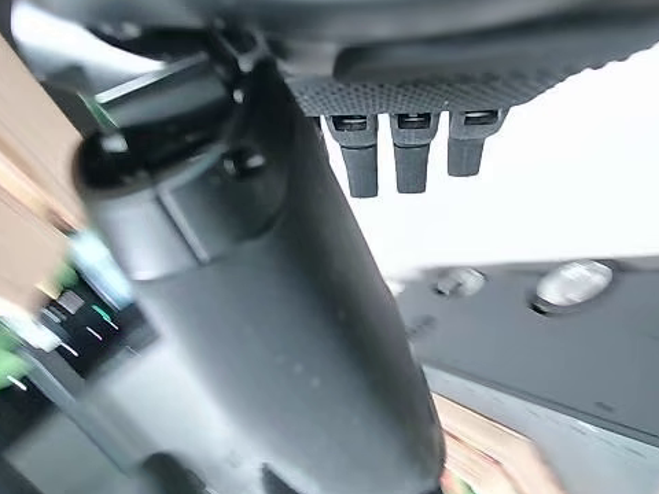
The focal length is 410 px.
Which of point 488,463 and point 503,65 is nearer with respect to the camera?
point 503,65

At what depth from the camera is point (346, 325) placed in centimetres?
7.4

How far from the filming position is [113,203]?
55mm

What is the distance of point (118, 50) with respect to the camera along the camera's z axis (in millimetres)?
52

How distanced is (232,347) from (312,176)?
0.099 feet

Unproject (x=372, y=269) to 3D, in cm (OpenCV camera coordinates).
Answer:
(0.9, 0.4, 8.2)

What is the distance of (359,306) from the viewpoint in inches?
3.01

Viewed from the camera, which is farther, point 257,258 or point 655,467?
point 655,467

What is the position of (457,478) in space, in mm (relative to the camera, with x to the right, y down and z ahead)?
(263, 472, 841)

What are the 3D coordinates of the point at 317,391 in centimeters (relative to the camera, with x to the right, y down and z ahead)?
(-0.2, 2.5, 7.4)

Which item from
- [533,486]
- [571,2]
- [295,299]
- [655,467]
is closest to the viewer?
[571,2]

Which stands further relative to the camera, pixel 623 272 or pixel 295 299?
pixel 623 272

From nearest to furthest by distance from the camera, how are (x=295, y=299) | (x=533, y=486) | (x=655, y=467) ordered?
(x=295, y=299), (x=655, y=467), (x=533, y=486)

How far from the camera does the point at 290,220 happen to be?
0.064 metres

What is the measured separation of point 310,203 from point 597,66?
4.8 centimetres

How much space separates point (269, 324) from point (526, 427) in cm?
85.3

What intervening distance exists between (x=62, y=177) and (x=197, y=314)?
283 millimetres

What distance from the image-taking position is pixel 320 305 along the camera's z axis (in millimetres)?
70

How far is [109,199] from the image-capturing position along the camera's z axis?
0.055 metres

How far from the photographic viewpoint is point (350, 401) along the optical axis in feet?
0.254

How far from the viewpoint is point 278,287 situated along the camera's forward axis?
0.065 meters

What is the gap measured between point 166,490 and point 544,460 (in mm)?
861
